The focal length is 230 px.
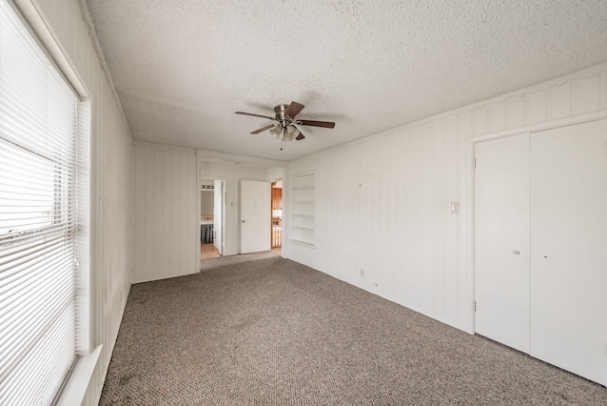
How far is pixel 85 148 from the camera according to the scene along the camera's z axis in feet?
4.51

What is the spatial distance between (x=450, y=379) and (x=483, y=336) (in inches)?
35.2

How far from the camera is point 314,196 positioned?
4824 millimetres

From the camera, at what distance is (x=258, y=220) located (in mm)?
6238

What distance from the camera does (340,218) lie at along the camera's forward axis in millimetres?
4062

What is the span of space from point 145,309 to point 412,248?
11.2 feet

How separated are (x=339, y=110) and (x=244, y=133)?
151 cm

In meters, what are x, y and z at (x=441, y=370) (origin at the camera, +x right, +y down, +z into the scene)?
(1.11, 1.34, 1.84)

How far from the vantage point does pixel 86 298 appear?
1.37 meters

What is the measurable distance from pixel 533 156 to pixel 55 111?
3.36m

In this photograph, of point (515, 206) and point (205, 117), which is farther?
point (205, 117)

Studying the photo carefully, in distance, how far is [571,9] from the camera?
4.11 feet

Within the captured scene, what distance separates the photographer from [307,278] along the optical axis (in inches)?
159

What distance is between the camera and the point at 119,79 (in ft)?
6.42

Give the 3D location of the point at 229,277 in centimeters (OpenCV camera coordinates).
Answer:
(-130, 132, 407)

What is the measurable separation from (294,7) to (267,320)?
2757 mm

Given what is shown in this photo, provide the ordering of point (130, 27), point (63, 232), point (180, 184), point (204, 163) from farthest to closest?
point (204, 163) > point (180, 184) > point (130, 27) > point (63, 232)

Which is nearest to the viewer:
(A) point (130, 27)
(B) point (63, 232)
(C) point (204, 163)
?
(B) point (63, 232)

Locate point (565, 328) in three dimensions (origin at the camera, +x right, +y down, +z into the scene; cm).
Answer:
(213, 102, 186)

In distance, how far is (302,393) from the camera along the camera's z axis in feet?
5.28

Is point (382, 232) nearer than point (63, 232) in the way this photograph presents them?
No

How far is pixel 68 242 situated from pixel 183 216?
3074mm

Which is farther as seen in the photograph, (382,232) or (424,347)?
(382,232)
